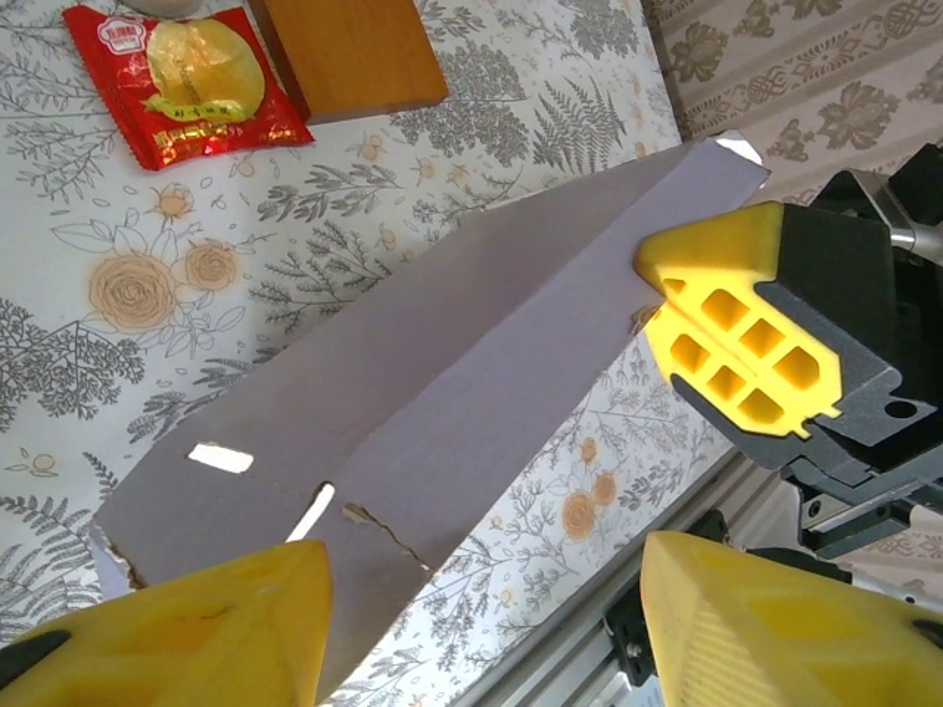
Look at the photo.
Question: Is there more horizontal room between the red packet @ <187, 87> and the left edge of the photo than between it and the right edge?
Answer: no

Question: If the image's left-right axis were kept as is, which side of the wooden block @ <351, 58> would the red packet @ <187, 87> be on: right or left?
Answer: left

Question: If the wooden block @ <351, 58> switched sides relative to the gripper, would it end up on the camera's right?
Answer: yes

